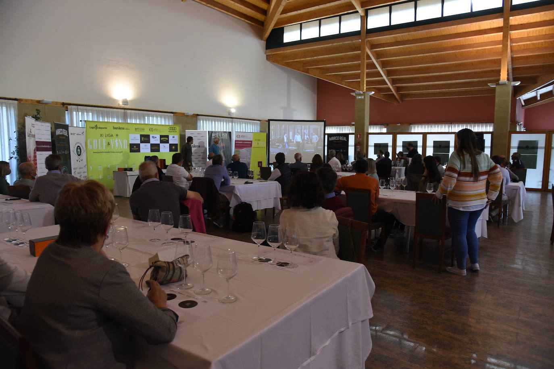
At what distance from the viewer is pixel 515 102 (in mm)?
15008

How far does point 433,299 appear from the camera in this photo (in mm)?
3391

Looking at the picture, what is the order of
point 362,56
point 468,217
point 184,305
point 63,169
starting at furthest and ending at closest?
1. point 362,56
2. point 63,169
3. point 468,217
4. point 184,305

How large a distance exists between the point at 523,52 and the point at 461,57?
167 cm

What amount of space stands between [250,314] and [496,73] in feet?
47.1

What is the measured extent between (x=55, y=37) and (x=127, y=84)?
2.05 m

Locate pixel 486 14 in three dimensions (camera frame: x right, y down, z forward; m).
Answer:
(5.59, -4.53, 9.59)

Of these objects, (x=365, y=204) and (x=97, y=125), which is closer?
(x=365, y=204)

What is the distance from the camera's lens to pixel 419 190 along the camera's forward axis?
17.7 feet

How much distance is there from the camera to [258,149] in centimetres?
1388

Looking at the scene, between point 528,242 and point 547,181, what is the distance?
29.6ft

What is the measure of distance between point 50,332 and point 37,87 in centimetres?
932

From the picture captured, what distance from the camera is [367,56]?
12.6 meters

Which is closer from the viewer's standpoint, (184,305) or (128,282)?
(128,282)

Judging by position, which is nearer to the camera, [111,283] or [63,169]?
[111,283]

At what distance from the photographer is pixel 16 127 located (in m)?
8.30

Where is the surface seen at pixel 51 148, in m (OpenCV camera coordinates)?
(-5.57, -0.89, 8.87)

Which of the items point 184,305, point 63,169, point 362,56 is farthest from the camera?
point 362,56

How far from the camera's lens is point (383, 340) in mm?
2654

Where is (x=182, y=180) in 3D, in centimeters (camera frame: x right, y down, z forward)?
(-166, -7, 630)

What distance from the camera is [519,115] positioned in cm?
1577

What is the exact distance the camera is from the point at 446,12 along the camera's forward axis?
33.7 feet

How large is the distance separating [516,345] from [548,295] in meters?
1.26
